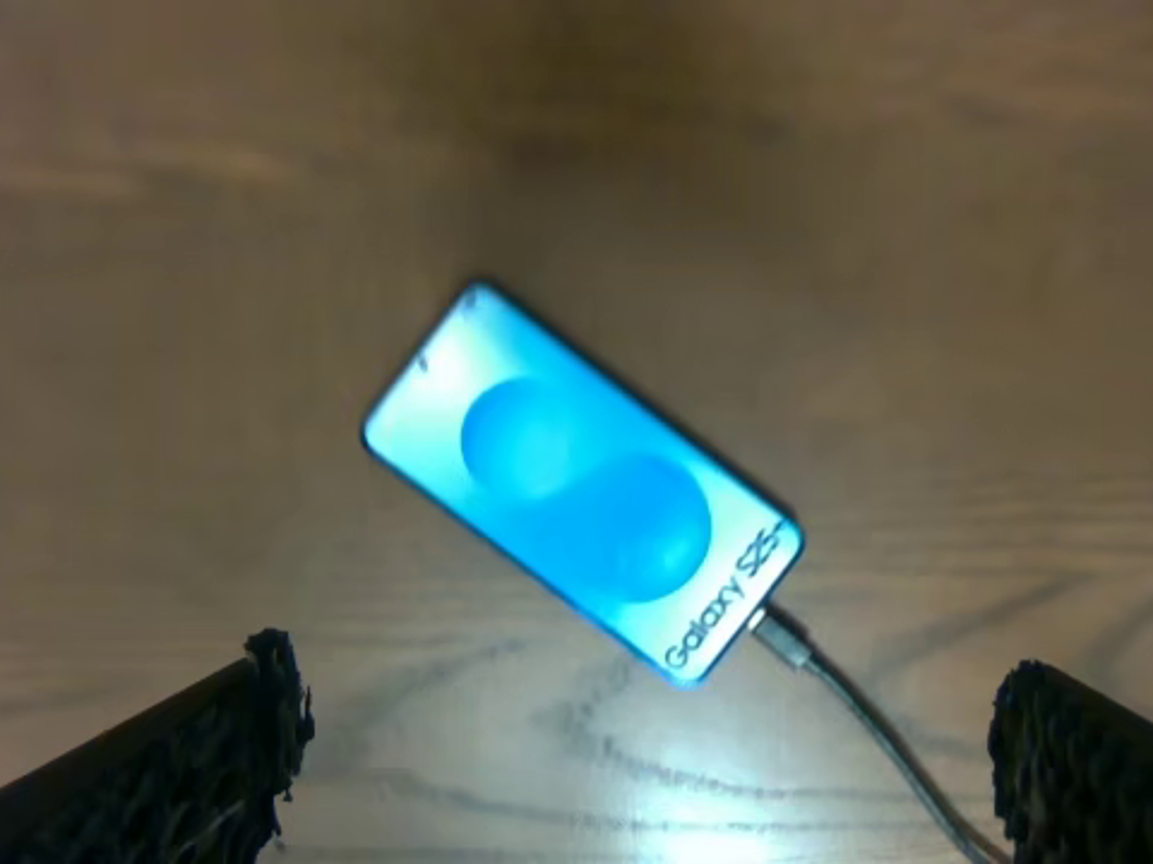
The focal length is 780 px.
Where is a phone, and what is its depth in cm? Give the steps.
Position in the image: (532, 445)
Endpoints: (415, 356), (750, 613)
Apparent span = √((750 − 415)² + (613 − 356)²) = 422 px
True span ≈ 15.5 cm
Distance = focal length × true span ÷ apparent span = 780 × 15.5 ÷ 422 = 28.6 cm
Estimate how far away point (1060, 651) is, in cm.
30.7
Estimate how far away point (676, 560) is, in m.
0.287
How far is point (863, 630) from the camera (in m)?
0.302
